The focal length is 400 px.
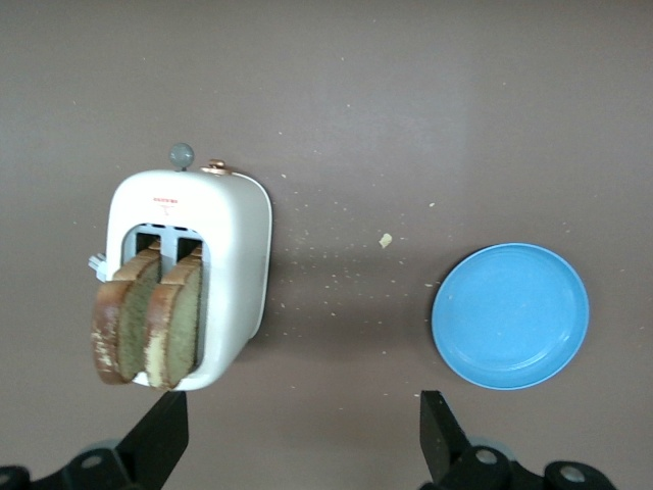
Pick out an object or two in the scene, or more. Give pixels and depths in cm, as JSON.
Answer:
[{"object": "blue plate", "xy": [510, 314], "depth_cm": 52.3}]

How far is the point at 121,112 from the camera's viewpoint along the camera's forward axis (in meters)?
0.514

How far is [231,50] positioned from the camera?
1.622 feet

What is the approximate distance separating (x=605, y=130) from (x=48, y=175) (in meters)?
0.727

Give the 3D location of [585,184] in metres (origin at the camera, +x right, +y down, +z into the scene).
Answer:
(0.323, -0.082, 0.496)

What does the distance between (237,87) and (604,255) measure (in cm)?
52.1

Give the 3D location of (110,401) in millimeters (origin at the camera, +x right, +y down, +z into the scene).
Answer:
(-327, 228, 585)

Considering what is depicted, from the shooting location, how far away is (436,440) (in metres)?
0.126

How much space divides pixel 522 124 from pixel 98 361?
20.61 inches

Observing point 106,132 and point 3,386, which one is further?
point 3,386

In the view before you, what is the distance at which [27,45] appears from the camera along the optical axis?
50.6 centimetres

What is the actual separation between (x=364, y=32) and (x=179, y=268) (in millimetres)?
359

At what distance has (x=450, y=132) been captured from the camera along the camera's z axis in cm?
49.6

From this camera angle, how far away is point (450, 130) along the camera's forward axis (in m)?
0.496

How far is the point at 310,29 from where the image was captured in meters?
0.485

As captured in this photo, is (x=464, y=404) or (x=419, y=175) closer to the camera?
(x=419, y=175)

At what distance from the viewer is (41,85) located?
20.22 inches
